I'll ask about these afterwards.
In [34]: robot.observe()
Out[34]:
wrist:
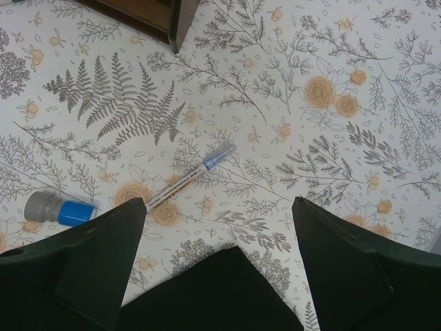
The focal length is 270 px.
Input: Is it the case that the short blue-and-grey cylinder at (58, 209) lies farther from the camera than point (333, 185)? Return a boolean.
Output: False
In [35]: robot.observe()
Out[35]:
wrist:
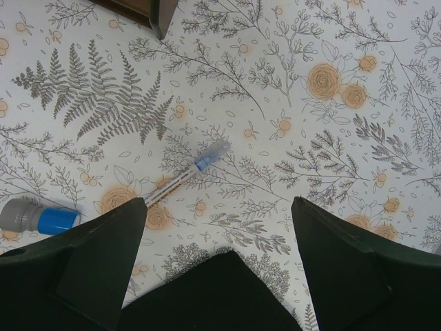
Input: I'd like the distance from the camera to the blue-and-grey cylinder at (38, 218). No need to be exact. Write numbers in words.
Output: Two hundred sixty-four millimetres.
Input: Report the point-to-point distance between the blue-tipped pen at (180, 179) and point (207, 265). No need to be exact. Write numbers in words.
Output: One hundred three millimetres.
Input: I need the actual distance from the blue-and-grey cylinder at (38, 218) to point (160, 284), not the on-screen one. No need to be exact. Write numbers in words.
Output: One hundred forty-seven millimetres.
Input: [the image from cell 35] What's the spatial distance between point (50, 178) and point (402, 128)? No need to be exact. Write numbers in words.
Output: Four hundred two millimetres.
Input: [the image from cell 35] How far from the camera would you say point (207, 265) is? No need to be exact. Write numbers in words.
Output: Three hundred six millimetres.
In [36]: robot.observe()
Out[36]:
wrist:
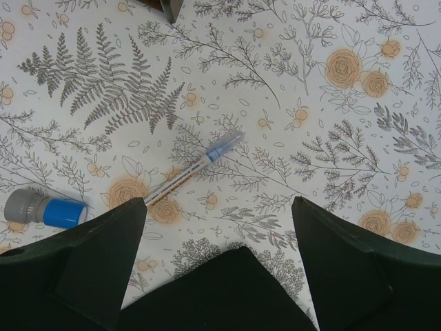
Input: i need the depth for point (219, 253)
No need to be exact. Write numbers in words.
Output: Three hundred two millimetres.
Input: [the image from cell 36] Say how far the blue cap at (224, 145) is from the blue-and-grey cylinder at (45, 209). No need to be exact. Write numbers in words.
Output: One hundred eighty-three millimetres.
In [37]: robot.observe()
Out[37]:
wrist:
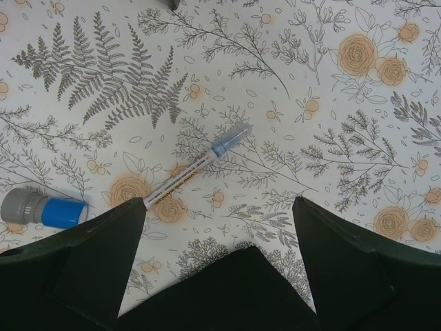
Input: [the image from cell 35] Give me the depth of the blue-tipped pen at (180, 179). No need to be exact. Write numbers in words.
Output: Two hundred eighty-eight millimetres.
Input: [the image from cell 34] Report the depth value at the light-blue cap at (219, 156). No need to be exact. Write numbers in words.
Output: Three hundred twenty-two millimetres.
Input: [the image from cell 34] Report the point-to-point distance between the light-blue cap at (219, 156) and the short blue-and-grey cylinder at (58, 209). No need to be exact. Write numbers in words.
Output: One hundred eighty-five millimetres.
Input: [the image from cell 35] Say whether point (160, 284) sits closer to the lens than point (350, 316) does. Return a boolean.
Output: False
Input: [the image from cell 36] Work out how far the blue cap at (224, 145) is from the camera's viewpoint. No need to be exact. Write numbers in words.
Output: Two hundred seventy-eight millimetres.
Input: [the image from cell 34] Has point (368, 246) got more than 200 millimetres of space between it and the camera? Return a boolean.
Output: False
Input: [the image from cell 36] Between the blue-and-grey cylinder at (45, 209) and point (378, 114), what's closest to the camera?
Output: The blue-and-grey cylinder at (45, 209).
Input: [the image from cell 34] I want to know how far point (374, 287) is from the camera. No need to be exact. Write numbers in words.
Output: Seventy millimetres.
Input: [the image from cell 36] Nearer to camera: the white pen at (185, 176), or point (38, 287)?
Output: Point (38, 287).
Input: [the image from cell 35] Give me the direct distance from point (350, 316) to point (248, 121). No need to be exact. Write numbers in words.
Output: Two hundred thirty-seven millimetres.
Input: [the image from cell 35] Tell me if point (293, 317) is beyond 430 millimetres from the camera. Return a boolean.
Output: False
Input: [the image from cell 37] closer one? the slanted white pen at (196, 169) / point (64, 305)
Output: Point (64, 305).
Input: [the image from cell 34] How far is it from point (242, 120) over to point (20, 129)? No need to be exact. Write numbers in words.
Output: Two hundred fifty-five millimetres.
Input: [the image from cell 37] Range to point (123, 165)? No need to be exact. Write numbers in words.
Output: Two hundred sixty-six millimetres.
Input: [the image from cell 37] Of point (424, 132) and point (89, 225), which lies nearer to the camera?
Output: Point (89, 225).
